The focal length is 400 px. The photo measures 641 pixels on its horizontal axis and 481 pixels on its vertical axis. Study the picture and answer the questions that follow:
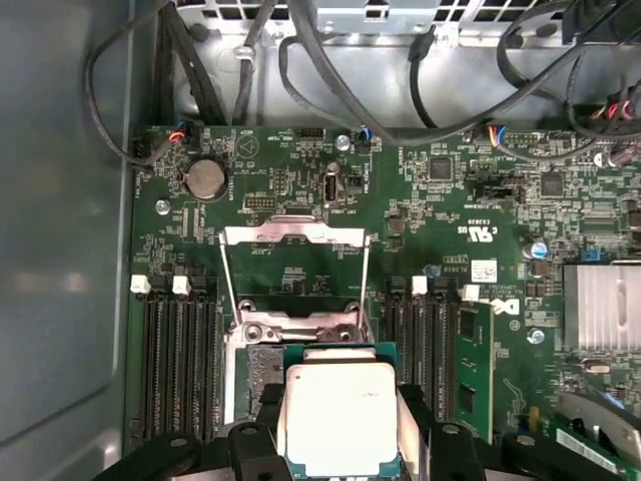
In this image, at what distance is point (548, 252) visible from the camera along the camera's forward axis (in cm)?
20.4

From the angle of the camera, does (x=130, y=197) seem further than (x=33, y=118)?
Yes

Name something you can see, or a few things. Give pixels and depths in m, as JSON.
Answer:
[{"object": "motherboard", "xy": [299, 179], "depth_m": 0.209}, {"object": "cpu cover", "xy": [295, 233], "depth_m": 0.206}]

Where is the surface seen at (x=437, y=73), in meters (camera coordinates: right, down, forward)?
(0.067, -0.097, 0.223)

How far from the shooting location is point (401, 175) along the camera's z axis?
0.21m

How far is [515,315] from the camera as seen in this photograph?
0.666 feet

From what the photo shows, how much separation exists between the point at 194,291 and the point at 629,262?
22.1 centimetres

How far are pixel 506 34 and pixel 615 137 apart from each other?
2.99 inches

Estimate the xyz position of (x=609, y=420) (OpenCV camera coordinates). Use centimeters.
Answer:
(10.9, 6.6, 14.7)

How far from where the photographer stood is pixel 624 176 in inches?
8.10

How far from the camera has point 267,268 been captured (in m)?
0.21

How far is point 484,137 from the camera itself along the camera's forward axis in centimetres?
20.8

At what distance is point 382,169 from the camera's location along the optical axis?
209 millimetres

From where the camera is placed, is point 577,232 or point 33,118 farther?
point 577,232

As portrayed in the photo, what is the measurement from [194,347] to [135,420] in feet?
0.16

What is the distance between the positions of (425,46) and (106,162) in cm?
17.5

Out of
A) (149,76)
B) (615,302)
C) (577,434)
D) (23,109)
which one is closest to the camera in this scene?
(23,109)

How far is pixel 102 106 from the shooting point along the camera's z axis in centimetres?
18.5
